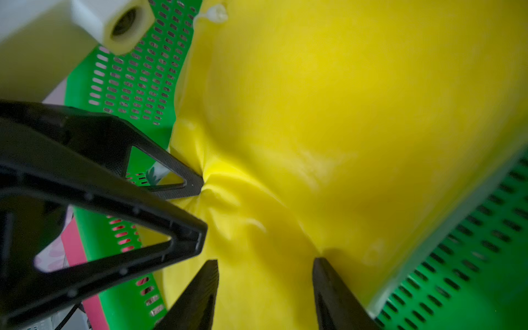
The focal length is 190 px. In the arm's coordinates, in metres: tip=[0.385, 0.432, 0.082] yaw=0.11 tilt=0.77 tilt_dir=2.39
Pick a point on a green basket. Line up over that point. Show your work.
Green basket: pixel (125, 86)
Where the gripper would land: (284, 255)
Error right in the image ≈ -0.174 m
Error up in the image ≈ 0.138 m
Image right, in the arm's axes = (cos(yaw), sin(yaw)) = (cos(0.11), sin(0.11)) = (0.994, 0.110)
Image up, in the arm's axes = (-sin(yaw), cos(yaw)) = (-0.110, 0.994)
Move = error right × image right + error up × image up = -0.174 × (0.994, 0.110) + 0.138 × (-0.110, 0.994) = (-0.188, 0.118) m
New position = tip + move = (0.385, 0.432) + (-0.188, 0.118) = (0.197, 0.550) m
Length of the move = √((-0.188)² + 0.118²) = 0.222 m
Lined up before the move (within 0.02 m)? 0.222 ≥ 0.02, so no
